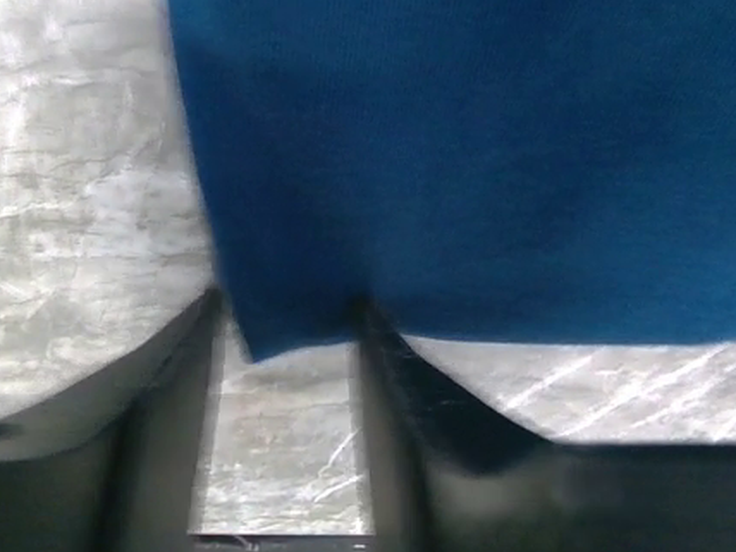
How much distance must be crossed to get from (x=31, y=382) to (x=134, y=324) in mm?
37

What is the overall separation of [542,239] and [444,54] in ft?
0.16

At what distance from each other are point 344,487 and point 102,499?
166 millimetres

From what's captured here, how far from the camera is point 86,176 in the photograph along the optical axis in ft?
0.39

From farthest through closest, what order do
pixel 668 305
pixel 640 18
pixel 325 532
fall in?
1. pixel 325 532
2. pixel 668 305
3. pixel 640 18

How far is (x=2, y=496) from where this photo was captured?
4.6cm

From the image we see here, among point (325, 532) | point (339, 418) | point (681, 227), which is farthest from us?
point (325, 532)

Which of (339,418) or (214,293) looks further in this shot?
(339,418)

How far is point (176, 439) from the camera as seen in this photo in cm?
10.0

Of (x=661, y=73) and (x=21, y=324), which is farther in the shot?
(x=21, y=324)

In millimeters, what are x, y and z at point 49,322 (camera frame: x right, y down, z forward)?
(-72, 11, 147)

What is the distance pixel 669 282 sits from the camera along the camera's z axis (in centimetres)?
15.2

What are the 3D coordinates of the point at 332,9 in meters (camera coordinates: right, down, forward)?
(-0.005, -0.039, 0.096)

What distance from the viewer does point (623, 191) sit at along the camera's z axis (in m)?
0.13

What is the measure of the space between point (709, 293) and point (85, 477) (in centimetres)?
14.1

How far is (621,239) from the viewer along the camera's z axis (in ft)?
0.46

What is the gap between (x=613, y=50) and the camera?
10.5cm

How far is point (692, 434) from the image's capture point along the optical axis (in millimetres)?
223

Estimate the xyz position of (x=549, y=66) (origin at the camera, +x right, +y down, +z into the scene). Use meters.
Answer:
(0.028, -0.033, 0.106)

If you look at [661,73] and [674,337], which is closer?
[661,73]

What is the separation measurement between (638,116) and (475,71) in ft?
0.10

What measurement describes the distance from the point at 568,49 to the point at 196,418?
0.283 ft

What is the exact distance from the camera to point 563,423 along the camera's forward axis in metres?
0.21
